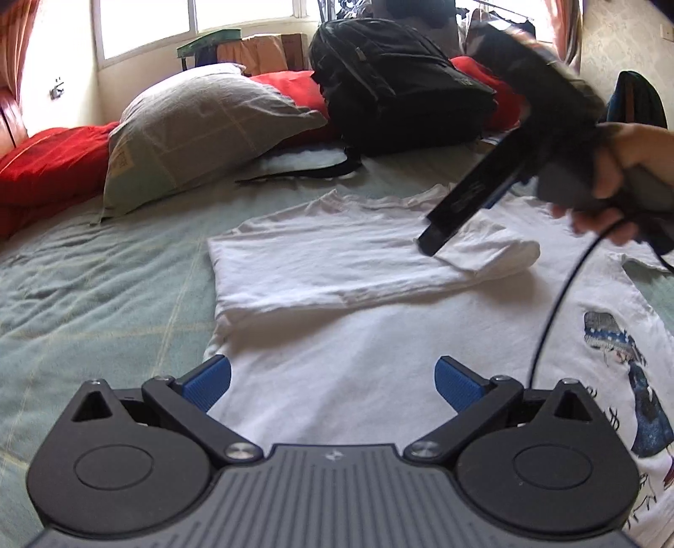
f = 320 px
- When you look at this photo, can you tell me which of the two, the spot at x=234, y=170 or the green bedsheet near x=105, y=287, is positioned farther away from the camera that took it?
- The spot at x=234, y=170.
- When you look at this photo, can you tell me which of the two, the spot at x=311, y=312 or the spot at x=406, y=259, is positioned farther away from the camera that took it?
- The spot at x=406, y=259.
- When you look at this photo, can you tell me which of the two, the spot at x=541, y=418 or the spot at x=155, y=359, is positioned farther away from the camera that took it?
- The spot at x=155, y=359.
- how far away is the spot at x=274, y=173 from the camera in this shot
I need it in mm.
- 478 mm.
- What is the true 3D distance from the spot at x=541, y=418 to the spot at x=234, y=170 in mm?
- 574 mm.
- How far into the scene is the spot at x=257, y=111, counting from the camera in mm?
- 494 mm.
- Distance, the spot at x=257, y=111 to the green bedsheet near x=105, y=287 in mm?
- 393 mm.
